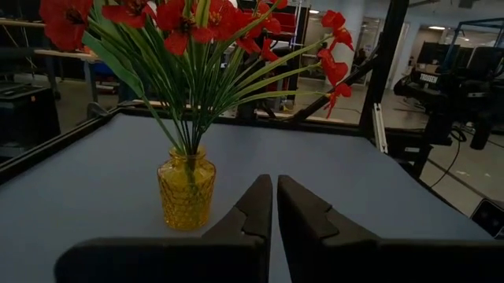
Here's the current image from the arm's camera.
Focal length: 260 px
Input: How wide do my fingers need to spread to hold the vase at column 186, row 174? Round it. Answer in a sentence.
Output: To grasp the vase at column 186, row 174, the gripper must open about 6 cm.
